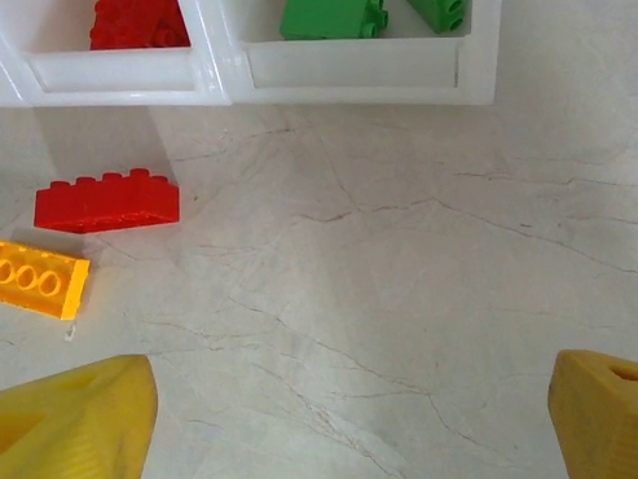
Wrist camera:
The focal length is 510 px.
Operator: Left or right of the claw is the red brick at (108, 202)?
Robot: Left.
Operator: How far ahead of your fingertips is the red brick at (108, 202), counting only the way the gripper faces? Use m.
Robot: Roughly 0.148 meters.
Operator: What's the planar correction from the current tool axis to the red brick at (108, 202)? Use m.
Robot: Left by 0.116 meters / down by 0.041 meters.
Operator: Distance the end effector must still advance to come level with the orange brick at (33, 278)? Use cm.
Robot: Roughly 15.3 centimeters.
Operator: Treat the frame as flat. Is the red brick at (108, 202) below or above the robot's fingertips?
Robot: Above.
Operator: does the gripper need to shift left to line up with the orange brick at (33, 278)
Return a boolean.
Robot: True
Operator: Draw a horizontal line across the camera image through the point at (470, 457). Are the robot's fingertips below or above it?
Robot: Above.
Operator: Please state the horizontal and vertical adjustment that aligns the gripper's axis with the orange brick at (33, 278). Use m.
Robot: Left by 0.169 meters / down by 0.090 meters.
